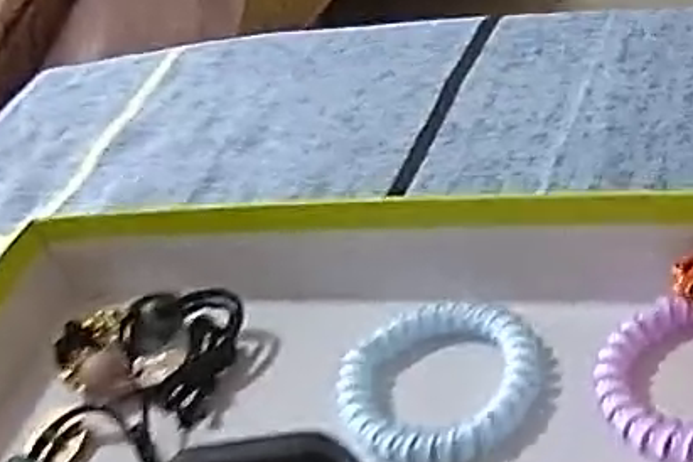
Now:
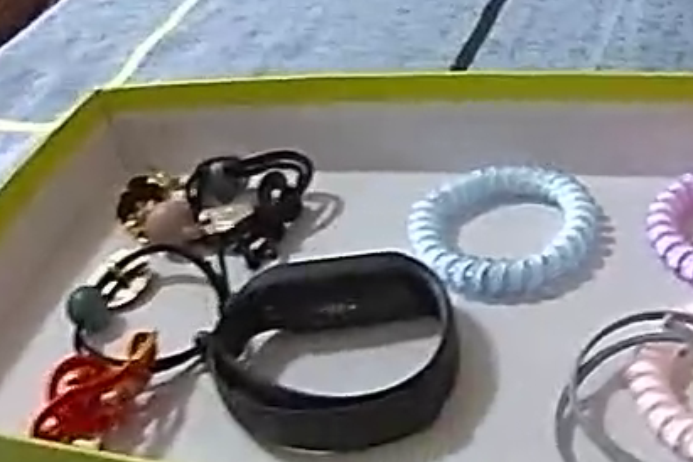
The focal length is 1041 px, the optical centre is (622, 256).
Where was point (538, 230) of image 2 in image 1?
[477, 382]
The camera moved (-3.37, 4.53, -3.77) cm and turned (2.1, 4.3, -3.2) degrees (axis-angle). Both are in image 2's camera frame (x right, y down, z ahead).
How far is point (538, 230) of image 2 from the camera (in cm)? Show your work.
In image 1: (477, 382)
Lens distortion: small
Without the rotation = (477, 382) rotated by (-2.1, -4.3, 3.2) degrees = (387, 412)
Parallax in y = 412 - 230 = 182 px
Pixels from centre = 412 - 256 = 156 px
Depth = (focal length × move down - pixels from centre × move ahead) / parallax = (1041 × 4.53 - 156 × (-3.77)) / 182 = (4715.73 - (-588.12)) / 182 = 5303.85 / 182 = 29.1 cm
